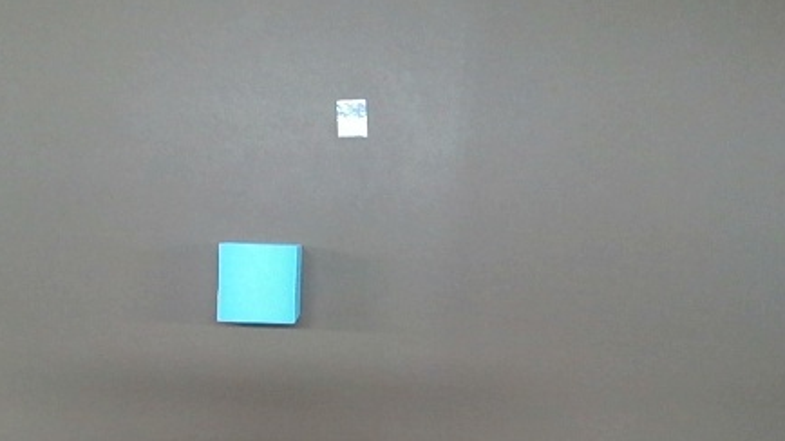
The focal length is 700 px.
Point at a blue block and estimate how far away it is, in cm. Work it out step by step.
Pixel: (257, 281)
Opposite edges: (217, 283), (301, 283)
Size in pixels = 301 - 217 = 84 px
Physical size ≈ 6.4 cm
Depth = focal length × physical size / size in pixels = 700 × 6.4 / 84 = 53.3 cm
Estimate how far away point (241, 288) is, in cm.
54.3
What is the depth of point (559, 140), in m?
0.572
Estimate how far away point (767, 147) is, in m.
0.571
